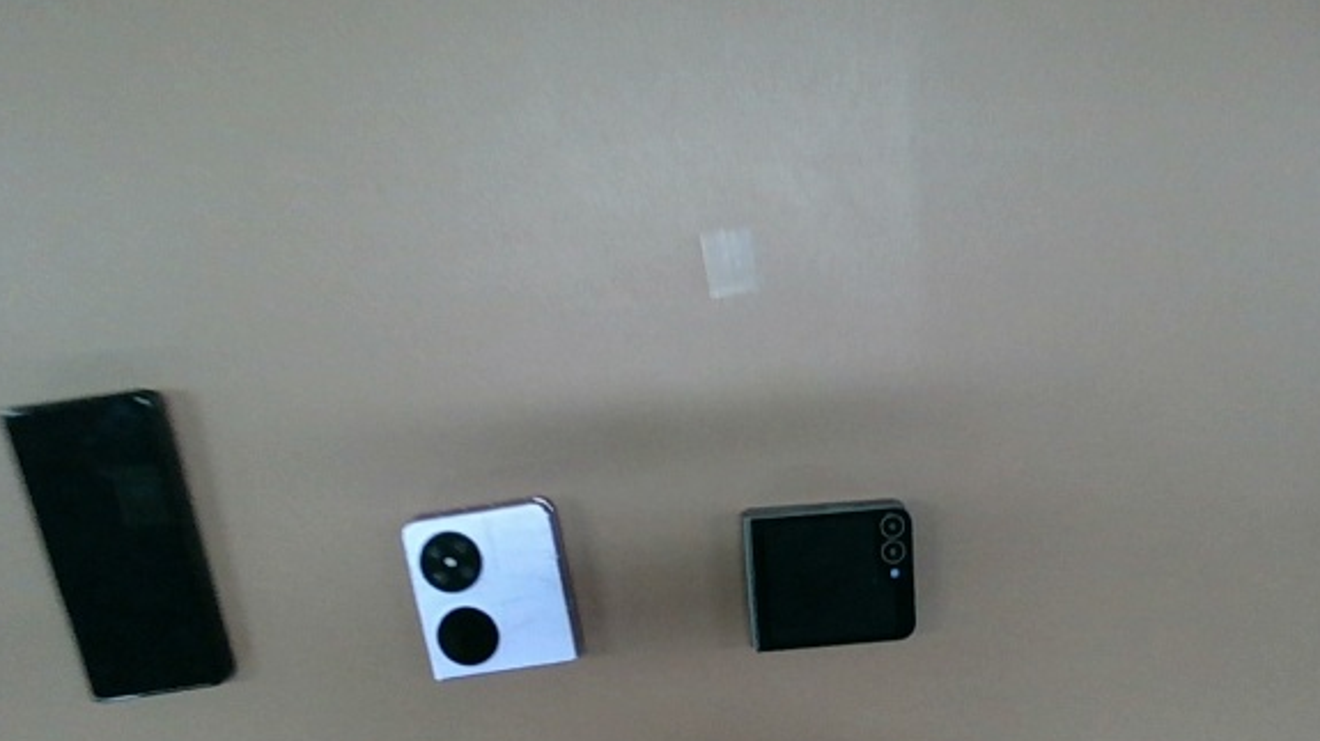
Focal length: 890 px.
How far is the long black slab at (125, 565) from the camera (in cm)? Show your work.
Actual size ~ 15.4 cm
Edge pixels: (80, 399), (160, 692)
Size in pixels = sqrt((160 - 80)**2 + (692 - 399)**2) = 304 px
Distance from the camera = focal length * actual size / size in pixels = 890 * 15.4 / 304 = 45.1 cm
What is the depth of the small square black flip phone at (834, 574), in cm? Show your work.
Actual size ~ 8.3 cm
Edge pixels: (744, 580), (912, 570)
Size in pixels = sqrt((912 - 744)**2 + (580 - 570)**2) = 168 px
Distance from the camera = focal length * actual size / size in pixels = 890 * 8.3 / 168 = 44.0 cm
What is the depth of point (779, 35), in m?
0.407
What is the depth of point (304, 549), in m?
0.455
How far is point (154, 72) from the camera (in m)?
0.409
